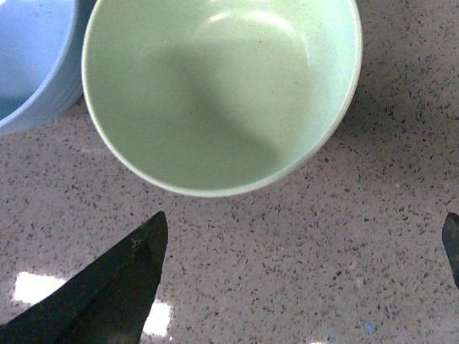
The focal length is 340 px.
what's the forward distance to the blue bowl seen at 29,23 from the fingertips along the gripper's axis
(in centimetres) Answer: 17.3 cm
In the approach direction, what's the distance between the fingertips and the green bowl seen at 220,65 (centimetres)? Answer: 13.0 cm
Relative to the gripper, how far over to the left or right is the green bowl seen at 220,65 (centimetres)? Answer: left by 3.9 cm
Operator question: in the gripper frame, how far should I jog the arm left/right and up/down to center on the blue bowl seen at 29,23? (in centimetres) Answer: left by 18.0 cm, up by 2.6 cm
